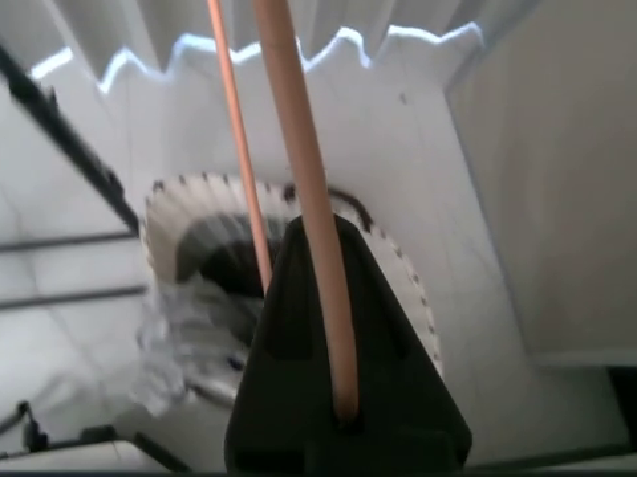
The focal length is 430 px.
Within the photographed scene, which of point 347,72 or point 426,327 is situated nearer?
point 426,327

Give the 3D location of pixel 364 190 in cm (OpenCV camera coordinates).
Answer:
(12.3, -13.4, 119.8)

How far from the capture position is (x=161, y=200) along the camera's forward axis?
2.207 feet

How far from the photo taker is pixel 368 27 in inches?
48.62

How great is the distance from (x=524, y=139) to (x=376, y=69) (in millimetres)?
481

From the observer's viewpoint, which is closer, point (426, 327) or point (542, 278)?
point (426, 327)

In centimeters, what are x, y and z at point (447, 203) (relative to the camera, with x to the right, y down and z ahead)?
(35.7, -9.8, 122.8)

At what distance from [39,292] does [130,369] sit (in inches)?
11.70

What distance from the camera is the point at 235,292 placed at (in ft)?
3.259

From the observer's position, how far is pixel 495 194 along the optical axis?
3.890ft

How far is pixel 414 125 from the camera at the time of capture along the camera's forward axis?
1280 mm

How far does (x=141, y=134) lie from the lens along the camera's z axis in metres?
1.131

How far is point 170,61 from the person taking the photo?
1.187 metres

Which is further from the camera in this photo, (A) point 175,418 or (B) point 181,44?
(B) point 181,44

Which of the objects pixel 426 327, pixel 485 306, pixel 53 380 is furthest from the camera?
pixel 485 306

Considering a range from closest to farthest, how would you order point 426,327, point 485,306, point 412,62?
1. point 426,327
2. point 485,306
3. point 412,62

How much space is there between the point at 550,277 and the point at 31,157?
4.379ft

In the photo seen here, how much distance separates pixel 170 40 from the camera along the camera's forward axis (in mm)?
1136

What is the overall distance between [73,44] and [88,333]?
29.26 inches

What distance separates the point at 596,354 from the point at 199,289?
844 mm

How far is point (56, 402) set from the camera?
0.946 meters

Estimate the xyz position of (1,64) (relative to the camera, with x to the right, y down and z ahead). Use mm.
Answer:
(-266, -147, 336)

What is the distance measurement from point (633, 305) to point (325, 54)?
3.239ft
